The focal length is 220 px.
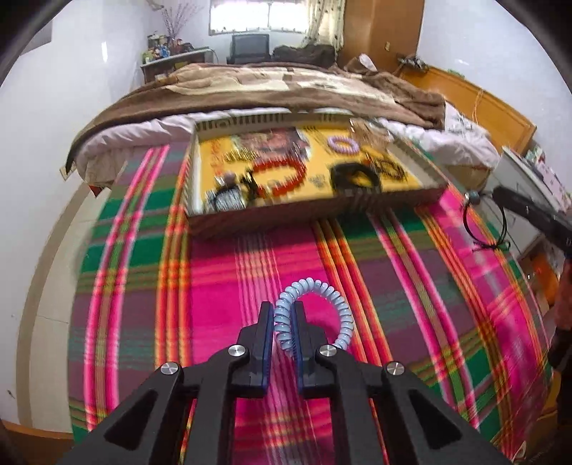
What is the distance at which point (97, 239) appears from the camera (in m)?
0.184

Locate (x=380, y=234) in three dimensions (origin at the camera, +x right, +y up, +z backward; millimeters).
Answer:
(99, 16, -210)

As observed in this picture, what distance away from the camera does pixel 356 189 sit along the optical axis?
22.9 cm

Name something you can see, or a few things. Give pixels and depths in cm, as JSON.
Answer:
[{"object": "plaid cloth", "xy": [250, 272], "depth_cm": 17.6}]

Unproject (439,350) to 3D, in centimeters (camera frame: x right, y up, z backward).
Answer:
(13.2, -8.5, -13.8)

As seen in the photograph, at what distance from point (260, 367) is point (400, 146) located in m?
0.379

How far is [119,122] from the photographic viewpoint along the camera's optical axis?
0.441m

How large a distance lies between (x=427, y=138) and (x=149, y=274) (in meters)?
0.906

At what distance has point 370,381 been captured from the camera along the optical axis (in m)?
0.064

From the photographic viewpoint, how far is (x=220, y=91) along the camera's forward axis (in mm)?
668

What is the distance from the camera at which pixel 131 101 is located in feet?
1.642

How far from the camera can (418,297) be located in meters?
0.169

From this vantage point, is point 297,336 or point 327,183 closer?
point 297,336

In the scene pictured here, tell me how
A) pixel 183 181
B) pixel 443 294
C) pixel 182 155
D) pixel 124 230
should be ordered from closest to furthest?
pixel 443 294 < pixel 124 230 < pixel 183 181 < pixel 182 155

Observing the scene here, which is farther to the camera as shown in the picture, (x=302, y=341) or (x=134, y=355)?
(x=134, y=355)

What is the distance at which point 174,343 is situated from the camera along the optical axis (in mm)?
135

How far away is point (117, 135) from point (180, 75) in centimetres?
57.8

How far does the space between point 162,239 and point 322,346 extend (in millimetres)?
180
